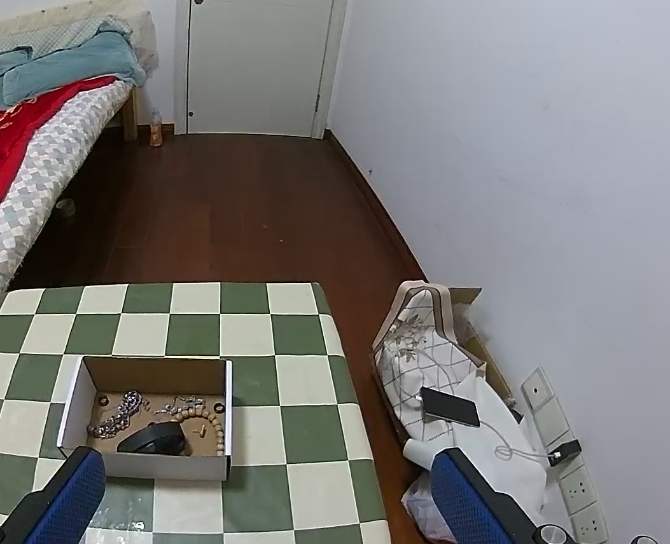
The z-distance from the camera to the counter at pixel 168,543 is 30.3 cm.
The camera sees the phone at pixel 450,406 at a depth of 82.5 cm.
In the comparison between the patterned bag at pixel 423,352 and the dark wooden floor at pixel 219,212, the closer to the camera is the patterned bag.
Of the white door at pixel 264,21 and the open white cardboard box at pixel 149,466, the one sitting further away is the white door.
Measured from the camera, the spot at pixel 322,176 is 205.5 cm away.
